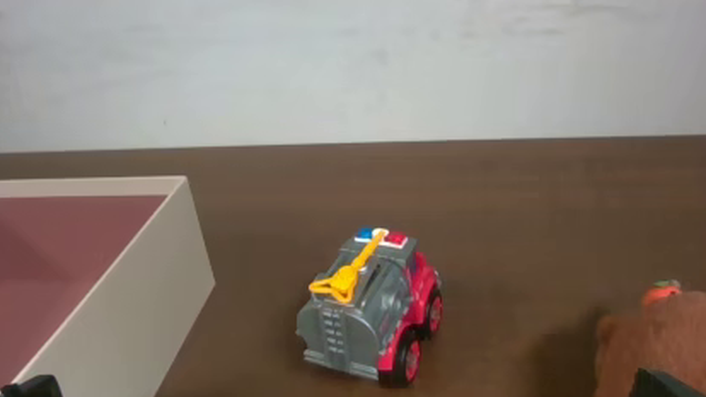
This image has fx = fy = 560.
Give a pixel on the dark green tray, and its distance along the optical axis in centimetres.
I don't see a dark green tray.
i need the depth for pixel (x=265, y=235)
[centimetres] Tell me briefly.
Depth: 47.6 centimetres.
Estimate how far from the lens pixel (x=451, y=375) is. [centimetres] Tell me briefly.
Roughly 32.1 centimetres from the viewpoint.
